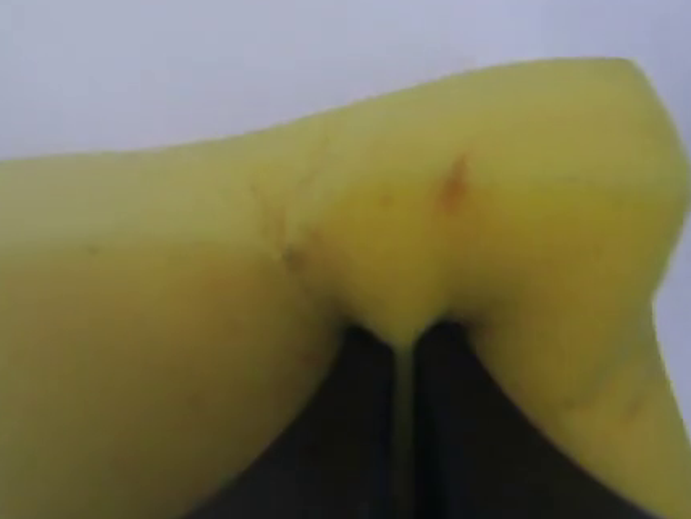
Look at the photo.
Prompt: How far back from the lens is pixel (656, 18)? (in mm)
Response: It's roughly 171 millimetres from the lens.

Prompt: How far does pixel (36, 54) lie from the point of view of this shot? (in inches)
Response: Somewhere near 6.7 inches.

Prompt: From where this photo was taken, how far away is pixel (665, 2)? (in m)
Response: About 0.171 metres.

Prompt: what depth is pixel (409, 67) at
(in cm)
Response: That's 17.3 centimetres.

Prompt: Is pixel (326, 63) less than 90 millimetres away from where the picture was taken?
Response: No.

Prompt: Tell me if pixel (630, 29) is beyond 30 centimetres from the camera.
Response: No.

